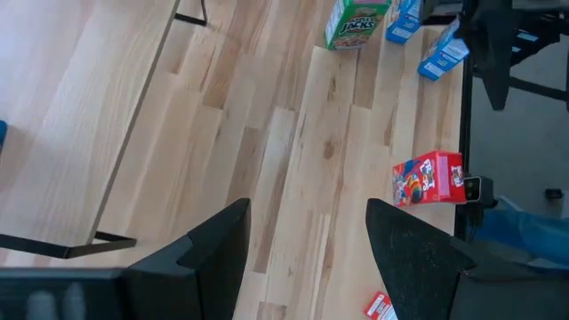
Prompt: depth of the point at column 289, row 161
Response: about 0.499 meters

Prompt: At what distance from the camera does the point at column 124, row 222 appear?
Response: about 0.439 meters

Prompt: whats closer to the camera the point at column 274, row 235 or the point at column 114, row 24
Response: the point at column 114, row 24

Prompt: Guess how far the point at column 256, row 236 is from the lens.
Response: about 0.463 meters

